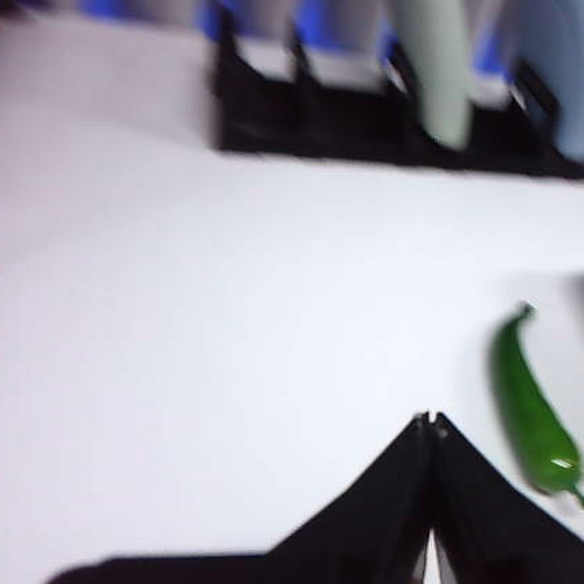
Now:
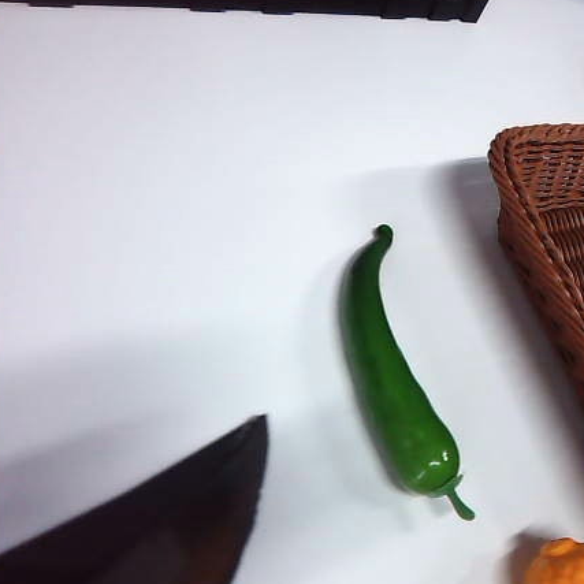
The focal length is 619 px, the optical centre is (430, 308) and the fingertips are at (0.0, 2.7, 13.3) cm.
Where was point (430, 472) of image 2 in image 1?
[559, 471]
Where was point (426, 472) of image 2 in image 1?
[555, 470]
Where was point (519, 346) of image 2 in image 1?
out of view
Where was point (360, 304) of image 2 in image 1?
[505, 347]
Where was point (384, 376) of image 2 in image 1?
[523, 396]
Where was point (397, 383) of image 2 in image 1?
[533, 402]
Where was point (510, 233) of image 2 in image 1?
out of view
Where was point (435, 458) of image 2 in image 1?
[563, 461]
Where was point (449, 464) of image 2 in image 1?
[574, 469]
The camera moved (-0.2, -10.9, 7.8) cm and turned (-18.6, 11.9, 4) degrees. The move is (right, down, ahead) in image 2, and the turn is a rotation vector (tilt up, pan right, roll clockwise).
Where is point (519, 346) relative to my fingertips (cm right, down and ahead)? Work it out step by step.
Match in image 1: out of view, so can't triangulate
Depth ≈ 39.3 cm
Right of the camera = (x − centre x) × depth ÷ focal length = (519 − 430) × 39.3 ÷ 619 = 5.7 cm
Down from the camera = (y − centre y) × depth ÷ focal length = (346 − 308) × 39.3 ÷ 619 = 2.4 cm
Offset = (right, down, depth) − fingertips = (5.7, 2.4, 39.3) − (0.0, 2.7, 13.3) = (5.7, -0.3, 26.0) cm
Is that point where the fingertips would close? no
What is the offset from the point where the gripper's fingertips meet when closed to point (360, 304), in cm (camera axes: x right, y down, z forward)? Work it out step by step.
Match in image 1: (505, 347)
Lens distortion: small
Corrected for the turn = (505, 347) rotated by (18.6, -11.9, -4) degrees = (371, 141)
Disparity in y = 141 − 304 = -163 px
Pixels from centre = 141 − 308 = -167 px
Depth = (focal length × move down − pixels from centre × move ahead) ÷ disparity = (619 × (-10.9) − (-167) × 7.8) ÷ (-163) = (-6747.1 − (-1302.6)) ÷ (-163) = -5444.5 ÷ (-163) = 33.4 cm
Right of the camera = (x − centre x) × depth ÷ focal length = (360 − 430) × 33.4 ÷ 619 = -3.8 cm
Down from the camera = (y − centre y) × depth ÷ focal length = (304 − 308) × 33.4 ÷ 619 = -0.2 cm
Offset = (right, down, depth) − fingertips = (-3.8, -0.2, 33.4) − (0.0, 2.7, 13.3) = (-3.8, -2.9, 20.1) cm
Is that point where the fingertips would close? no
